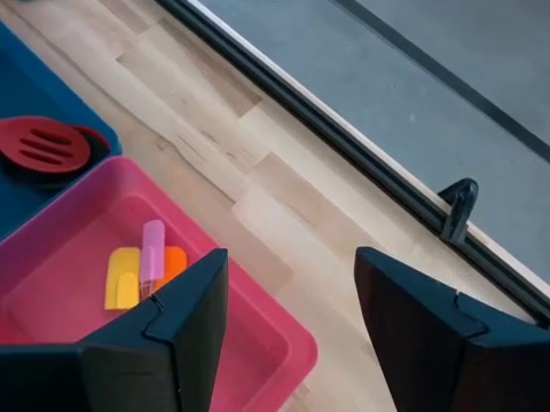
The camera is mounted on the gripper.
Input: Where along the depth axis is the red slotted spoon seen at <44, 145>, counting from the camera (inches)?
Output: 14.2
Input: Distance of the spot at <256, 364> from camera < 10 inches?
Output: No
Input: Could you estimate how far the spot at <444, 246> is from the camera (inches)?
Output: 16.5
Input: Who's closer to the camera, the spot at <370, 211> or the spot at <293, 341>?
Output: spot at <293, 341>
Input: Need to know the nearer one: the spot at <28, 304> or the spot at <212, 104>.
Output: spot at <28, 304>
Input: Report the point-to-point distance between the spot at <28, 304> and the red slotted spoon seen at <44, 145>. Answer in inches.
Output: 6.1
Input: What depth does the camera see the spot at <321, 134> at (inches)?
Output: 17.3
